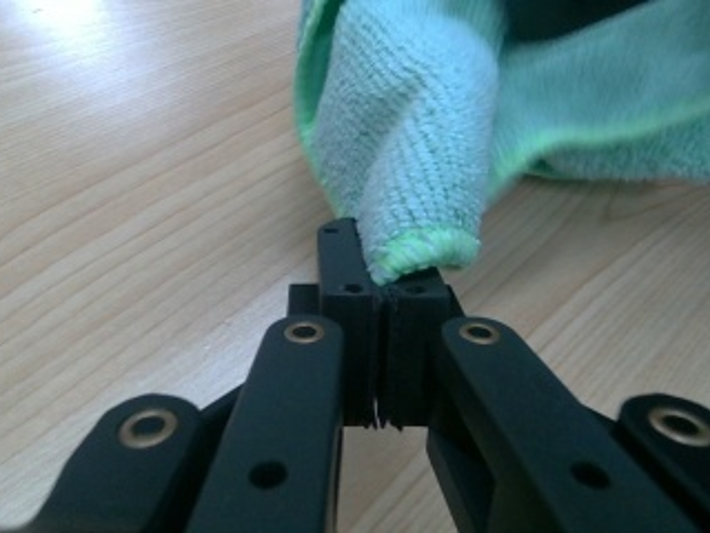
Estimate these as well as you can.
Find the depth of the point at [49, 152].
17.8 cm
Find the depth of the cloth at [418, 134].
10.4 cm
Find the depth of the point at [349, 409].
8.7 cm
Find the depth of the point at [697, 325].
15.9 cm
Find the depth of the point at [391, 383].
8.7 cm
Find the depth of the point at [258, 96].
20.3 cm
